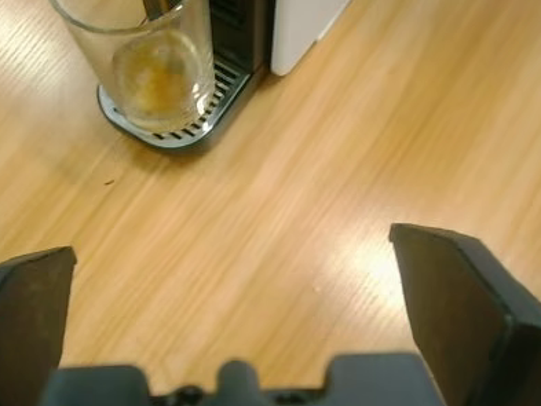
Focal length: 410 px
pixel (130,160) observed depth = 28.1 cm
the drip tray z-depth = 25.6 cm
